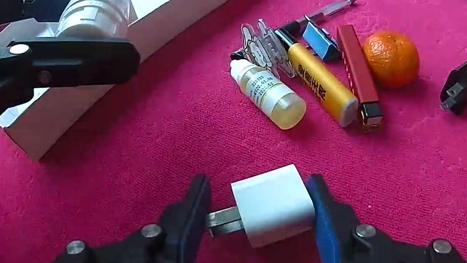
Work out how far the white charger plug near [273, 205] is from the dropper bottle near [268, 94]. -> approximately 6.5 cm
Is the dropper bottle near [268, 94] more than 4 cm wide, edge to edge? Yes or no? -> no
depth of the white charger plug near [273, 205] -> approximately 9.9 cm
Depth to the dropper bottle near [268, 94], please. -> approximately 14.5 cm
